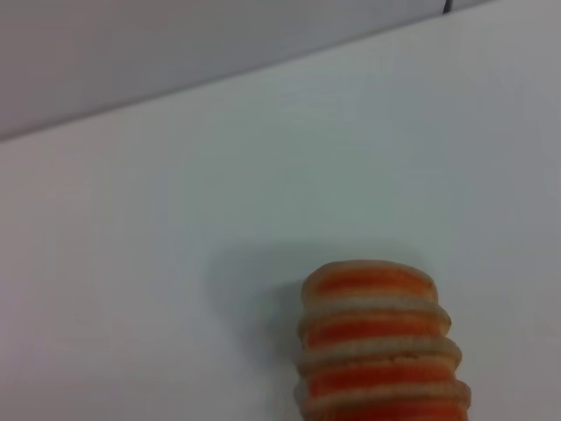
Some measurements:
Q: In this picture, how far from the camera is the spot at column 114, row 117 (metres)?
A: 0.311 m.
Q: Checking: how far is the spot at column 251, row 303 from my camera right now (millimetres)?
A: 251 mm.
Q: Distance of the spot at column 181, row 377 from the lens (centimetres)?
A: 23.6 cm.
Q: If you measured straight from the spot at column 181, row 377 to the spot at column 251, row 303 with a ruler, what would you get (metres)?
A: 0.045 m.
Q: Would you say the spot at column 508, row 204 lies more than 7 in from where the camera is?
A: Yes.
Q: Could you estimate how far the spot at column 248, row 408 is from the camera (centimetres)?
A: 22.8 cm.
